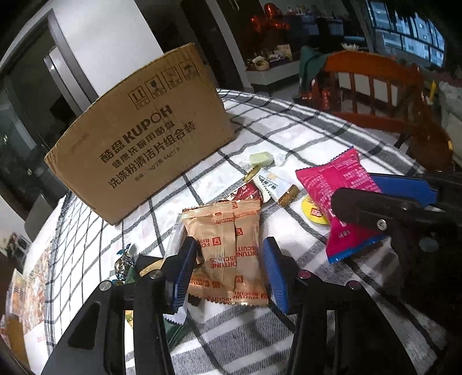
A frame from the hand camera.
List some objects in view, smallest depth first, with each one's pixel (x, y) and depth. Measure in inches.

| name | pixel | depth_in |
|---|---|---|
| green cloth | [175, 332] | 3.9 |
| red candy wrapper | [249, 190] | 6.2 |
| brown cardboard box | [165, 118] | 7.2 |
| pale green wrapped candy | [264, 159] | 7.5 |
| green cloth | [311, 62] | 12.0 |

